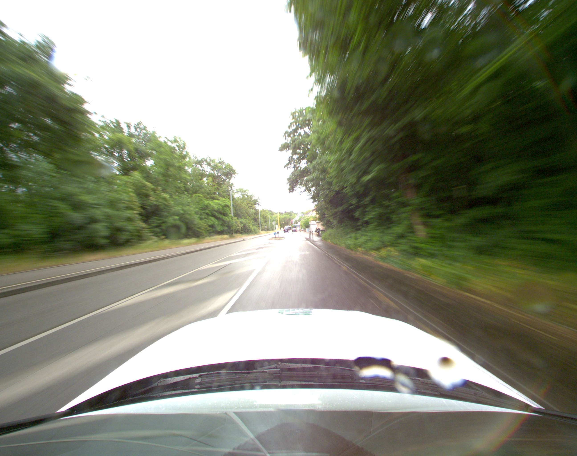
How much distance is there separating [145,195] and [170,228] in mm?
3597

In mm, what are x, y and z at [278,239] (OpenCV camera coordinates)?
(-1965, 1767, 30112)

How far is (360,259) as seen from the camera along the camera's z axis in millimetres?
8865

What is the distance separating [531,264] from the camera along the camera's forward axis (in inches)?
153

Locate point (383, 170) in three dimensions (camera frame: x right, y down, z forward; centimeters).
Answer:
(295, -182, 703)

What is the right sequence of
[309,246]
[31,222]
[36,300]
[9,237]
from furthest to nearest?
[309,246]
[31,222]
[9,237]
[36,300]

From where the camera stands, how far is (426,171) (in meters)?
6.49

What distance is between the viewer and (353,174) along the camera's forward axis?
890 cm

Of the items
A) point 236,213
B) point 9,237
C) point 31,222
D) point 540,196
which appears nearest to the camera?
point 540,196

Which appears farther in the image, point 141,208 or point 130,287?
point 141,208

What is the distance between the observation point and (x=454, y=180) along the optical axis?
6.61 metres

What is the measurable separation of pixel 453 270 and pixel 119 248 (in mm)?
17863

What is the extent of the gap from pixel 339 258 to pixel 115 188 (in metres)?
17.3

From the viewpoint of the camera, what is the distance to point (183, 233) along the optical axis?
24380 mm

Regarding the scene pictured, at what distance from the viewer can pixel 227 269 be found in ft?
27.3

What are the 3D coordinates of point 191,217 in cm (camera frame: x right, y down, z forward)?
(-1124, -102, 2405)

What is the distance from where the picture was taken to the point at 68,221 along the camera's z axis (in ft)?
34.2

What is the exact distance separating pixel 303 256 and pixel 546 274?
31.0ft

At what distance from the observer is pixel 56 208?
1010 centimetres

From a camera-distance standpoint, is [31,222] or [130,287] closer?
[130,287]

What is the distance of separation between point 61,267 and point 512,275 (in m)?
14.2

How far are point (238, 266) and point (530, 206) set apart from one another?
27.3 feet
